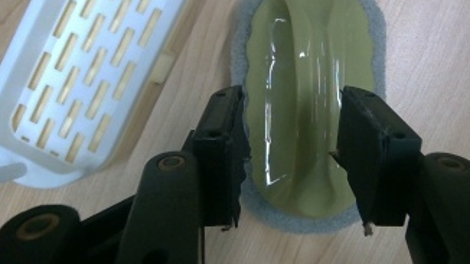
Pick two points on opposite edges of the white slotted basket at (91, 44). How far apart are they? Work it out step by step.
Actual size ≈ 7.0 cm
Edge pixels: (24, 14), (147, 76)
Apparent size = √((147 - 24)² + (76 - 14)²) = 138 px
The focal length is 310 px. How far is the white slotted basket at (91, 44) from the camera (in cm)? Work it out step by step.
Distance from the camera = focal length · actual size / apparent size = 310 · 7.0 / 138 = 15.7 cm
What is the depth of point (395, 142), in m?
0.073
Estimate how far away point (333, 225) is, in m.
0.160
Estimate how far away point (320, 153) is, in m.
0.132
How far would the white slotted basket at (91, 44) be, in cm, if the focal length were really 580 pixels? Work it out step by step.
Distance from the camera = focal length · actual size / apparent size = 580 · 7.0 / 138 = 29.4 cm
